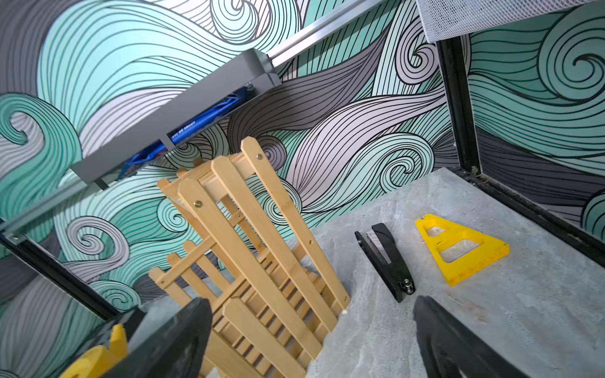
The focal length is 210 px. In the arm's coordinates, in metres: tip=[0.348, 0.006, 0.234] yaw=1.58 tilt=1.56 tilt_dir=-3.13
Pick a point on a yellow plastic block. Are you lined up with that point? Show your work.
Yellow plastic block: pixel (492, 249)
Where the gripper would land if it went straight down: below the picture
Gap right in the picture ≈ 0.169 m
Gap up in the picture ≈ 0.164 m
Picture right, in the arm's axes = (cos(yaw), sin(yaw)) = (cos(1.58), sin(1.58)) = (-0.009, 1.000)
Picture up, in the arm's axes = (-sin(yaw), cos(yaw)) = (-1.000, -0.009)
Move = gap right × picture right + gap up × picture up = 0.169 × (-0.009, 1.000) + 0.164 × (-1.000, -0.009) = (-0.166, 0.168) m
Target = tip + move = (0.348, 0.006) + (-0.166, 0.168) = (0.182, 0.174) m
Distance to move = √((-0.166)² + 0.168²) = 0.236 m
Lined up (within 0.02 m)? 0.236 ≥ 0.02, so no
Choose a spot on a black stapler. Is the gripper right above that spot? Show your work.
Black stapler: pixel (379, 247)
Where the gripper would land if it went straight down: below the picture
Gap right in the picture ≈ 0.028 m
Gap up in the picture ≈ 0.234 m
Picture right, in the arm's axes = (cos(yaw), sin(yaw)) = (cos(1.58), sin(1.58)) = (-0.009, 1.000)
Picture up, in the arm's axes = (-sin(yaw), cos(yaw)) = (-1.000, -0.009)
Move = gap right × picture right + gap up × picture up = 0.028 × (-0.009, 1.000) + 0.234 × (-1.000, -0.009) = (-0.234, 0.026) m
Target = tip + move = (0.348, 0.006) + (-0.234, 0.026) = (0.114, 0.032) m
Distance to move = √((-0.234)² + 0.026²) = 0.235 m
Lined up (within 0.02 m)? 0.235 ≥ 0.02, so no
